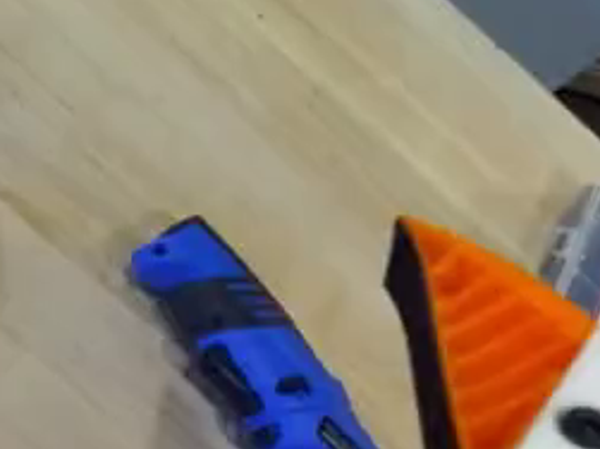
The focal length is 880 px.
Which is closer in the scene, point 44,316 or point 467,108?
point 44,316

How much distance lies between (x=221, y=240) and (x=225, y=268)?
0.01 m

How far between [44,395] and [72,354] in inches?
0.88

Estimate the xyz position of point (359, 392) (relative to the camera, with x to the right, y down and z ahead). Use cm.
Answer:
(2.9, 8.6, 46.2)

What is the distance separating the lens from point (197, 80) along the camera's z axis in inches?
18.36

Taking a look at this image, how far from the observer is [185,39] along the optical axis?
0.47m

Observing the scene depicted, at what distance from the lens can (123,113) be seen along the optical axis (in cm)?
43.4

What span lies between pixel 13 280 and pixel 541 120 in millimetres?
381

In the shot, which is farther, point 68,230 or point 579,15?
point 579,15

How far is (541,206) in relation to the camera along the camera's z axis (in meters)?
0.58

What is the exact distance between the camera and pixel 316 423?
38.8cm

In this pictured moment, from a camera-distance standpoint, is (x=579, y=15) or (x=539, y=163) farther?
(x=579, y=15)

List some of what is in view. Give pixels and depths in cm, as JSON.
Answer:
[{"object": "blue screwdriver", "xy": [283, 400], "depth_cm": 38.6}]

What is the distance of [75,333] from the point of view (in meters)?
0.39

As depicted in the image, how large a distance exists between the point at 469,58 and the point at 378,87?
86mm

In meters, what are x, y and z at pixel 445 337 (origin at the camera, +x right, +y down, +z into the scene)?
(0.023, 0.018, 0.148)

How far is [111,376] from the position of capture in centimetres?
38.9

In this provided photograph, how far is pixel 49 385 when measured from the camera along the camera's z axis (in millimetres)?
372
